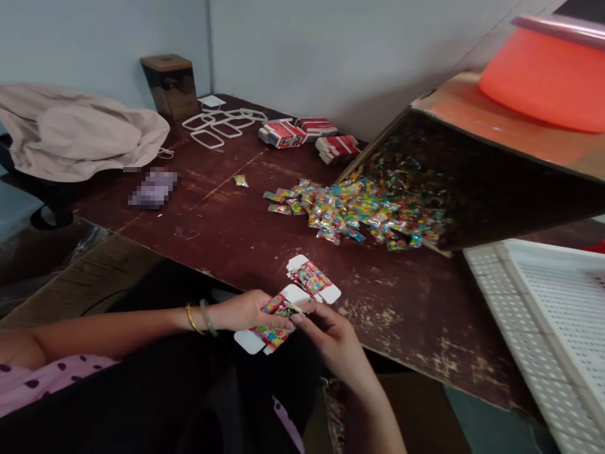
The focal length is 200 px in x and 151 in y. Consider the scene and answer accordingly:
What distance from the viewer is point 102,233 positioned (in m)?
0.51

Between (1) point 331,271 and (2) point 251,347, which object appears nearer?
(2) point 251,347

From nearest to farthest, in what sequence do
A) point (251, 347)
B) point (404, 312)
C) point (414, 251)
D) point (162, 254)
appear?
1. point (251, 347)
2. point (162, 254)
3. point (404, 312)
4. point (414, 251)

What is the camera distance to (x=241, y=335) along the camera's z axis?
28.2cm

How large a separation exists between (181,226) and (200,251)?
9.9cm

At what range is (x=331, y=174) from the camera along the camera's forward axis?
27.02 inches

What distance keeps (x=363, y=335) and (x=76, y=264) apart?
77.1 centimetres

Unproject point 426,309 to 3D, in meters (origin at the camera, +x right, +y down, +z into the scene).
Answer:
(0.271, 0.248, 0.522)

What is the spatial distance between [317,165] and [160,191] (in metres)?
0.52

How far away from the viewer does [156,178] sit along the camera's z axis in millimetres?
447

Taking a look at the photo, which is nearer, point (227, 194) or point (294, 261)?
point (294, 261)

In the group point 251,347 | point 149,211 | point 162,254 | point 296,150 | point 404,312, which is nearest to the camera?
point 251,347

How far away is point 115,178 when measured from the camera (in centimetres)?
42.4

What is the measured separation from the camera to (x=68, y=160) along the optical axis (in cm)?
35.5

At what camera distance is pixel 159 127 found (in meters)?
0.47

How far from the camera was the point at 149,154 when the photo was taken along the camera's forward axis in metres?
0.46

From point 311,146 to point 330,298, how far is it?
0.68 meters

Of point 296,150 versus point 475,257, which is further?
point 296,150

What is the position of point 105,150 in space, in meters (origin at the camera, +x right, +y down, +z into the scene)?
(-0.454, -0.238, 0.365)

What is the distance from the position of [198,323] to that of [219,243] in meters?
0.23

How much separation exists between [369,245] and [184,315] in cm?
47.2

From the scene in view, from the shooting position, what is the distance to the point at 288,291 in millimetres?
306

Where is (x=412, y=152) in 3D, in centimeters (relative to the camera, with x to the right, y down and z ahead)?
(32.6, -30.6, 68.5)
